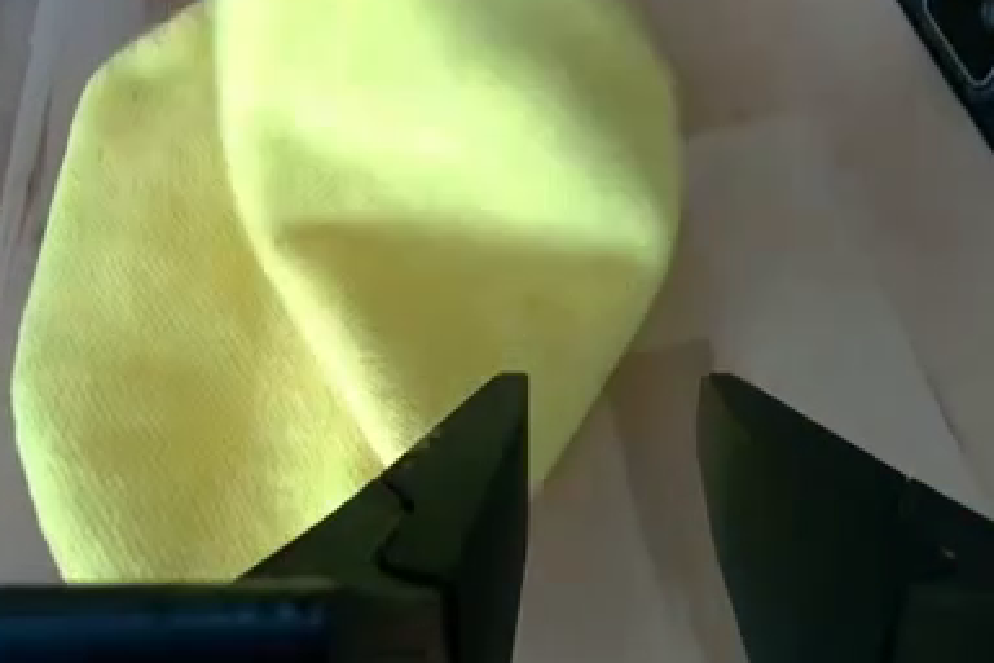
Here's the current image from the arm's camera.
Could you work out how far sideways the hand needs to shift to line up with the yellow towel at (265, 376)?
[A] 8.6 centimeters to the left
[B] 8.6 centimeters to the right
A
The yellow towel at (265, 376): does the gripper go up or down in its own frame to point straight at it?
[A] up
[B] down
B
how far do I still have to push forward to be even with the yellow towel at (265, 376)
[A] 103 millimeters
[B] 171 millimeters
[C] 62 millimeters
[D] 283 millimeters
A
